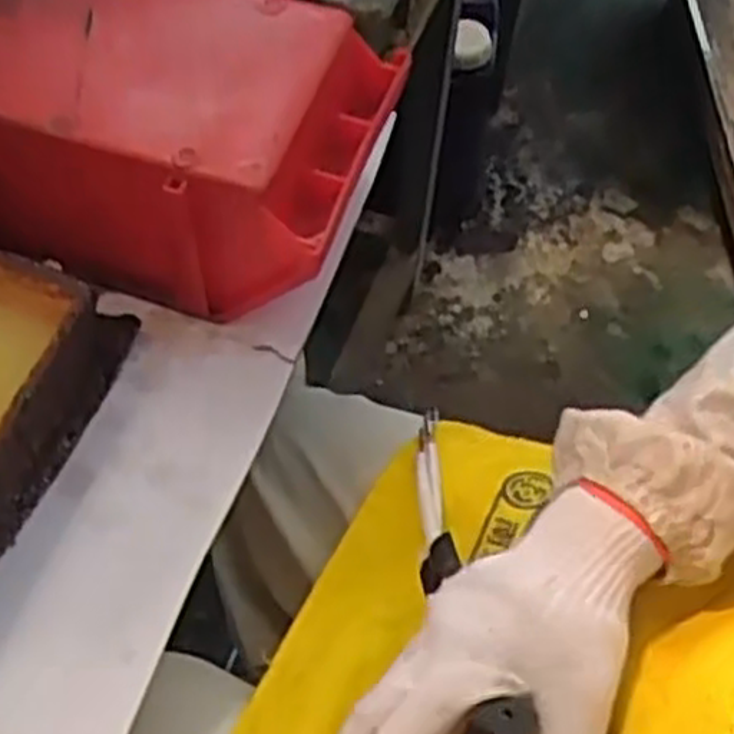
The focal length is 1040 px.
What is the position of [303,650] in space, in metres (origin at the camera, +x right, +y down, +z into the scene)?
(-0.034, 0.152, 0.550)

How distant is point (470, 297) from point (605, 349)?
21.5 centimetres

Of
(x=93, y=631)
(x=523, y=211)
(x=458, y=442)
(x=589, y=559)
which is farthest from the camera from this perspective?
(x=523, y=211)

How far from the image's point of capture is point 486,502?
623 millimetres

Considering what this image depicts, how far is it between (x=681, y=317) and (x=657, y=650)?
1210 mm

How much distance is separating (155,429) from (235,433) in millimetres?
44

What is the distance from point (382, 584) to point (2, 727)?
0.22 m

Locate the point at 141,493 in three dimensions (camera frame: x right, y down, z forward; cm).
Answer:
(-11.9, 6.7, 53.8)

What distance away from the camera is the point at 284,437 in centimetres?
66.8

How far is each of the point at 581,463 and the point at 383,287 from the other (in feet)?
3.29

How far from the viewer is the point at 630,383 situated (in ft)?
5.04

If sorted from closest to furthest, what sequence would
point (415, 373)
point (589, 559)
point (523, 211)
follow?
1. point (589, 559)
2. point (415, 373)
3. point (523, 211)

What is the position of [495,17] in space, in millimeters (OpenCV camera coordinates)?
(178, -487, 1513)

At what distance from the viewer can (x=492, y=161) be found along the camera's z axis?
188.4 centimetres

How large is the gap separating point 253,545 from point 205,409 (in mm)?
166

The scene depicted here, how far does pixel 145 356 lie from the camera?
588mm

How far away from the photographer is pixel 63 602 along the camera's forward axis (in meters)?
0.50

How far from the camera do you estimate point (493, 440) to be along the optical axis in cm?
66.5

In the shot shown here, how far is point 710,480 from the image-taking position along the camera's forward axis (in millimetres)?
431

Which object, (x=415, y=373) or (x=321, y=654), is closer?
(x=321, y=654)

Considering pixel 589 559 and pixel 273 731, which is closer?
pixel 589 559

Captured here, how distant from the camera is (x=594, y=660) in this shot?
0.41 meters

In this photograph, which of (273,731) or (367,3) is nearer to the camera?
(273,731)
